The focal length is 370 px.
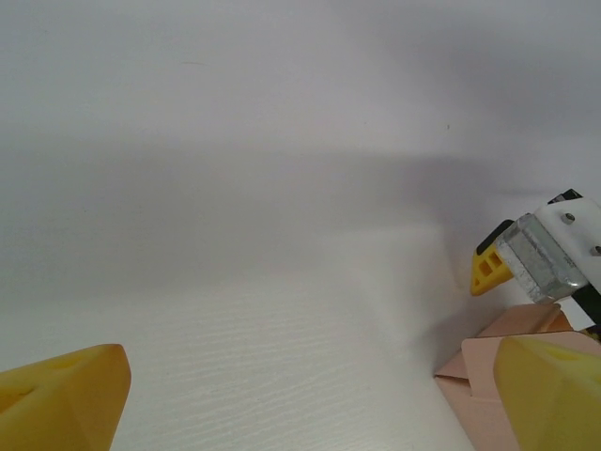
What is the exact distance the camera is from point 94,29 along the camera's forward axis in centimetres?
25.7

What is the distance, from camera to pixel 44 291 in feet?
0.66

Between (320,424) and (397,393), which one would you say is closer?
(320,424)

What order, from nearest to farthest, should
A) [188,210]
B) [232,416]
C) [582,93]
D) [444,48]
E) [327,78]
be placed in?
[232,416]
[188,210]
[327,78]
[444,48]
[582,93]

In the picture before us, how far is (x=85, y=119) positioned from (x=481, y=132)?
1.173 feet

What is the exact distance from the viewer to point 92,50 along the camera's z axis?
252 millimetres

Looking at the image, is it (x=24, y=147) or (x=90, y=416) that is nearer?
(x=90, y=416)

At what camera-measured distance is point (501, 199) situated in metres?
0.36

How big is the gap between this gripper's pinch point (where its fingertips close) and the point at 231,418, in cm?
15.1

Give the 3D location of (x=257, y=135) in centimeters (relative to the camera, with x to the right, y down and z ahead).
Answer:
(-3.0, -6.8, 27.9)

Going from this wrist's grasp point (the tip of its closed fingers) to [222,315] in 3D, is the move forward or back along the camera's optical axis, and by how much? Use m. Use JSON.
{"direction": "forward", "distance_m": 0.138}

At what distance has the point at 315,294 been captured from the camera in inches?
10.16

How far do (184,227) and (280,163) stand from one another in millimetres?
88

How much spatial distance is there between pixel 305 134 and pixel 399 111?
10.6cm

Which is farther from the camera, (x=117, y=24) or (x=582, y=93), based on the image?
(x=582, y=93)

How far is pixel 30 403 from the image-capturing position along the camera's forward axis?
0.07 meters

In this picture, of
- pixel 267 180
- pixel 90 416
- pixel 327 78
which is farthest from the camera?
pixel 327 78

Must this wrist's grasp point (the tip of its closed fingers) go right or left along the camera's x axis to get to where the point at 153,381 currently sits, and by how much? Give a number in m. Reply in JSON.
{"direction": "left", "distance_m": 0.083}

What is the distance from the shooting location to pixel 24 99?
227 millimetres

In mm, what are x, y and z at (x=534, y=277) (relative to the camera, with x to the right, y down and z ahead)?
(135, 30, 207)

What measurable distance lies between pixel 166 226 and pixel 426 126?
10.06 inches

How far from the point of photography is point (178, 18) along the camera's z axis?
0.936 feet

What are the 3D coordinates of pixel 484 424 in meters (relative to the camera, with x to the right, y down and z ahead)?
(0.123, 0.131, 0.240)

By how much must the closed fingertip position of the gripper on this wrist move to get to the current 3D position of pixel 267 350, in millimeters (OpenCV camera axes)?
(-21, 45, 142)

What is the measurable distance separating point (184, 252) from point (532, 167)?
37.0 cm

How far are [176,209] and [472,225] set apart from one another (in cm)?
25.6

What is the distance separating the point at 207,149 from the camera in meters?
0.26
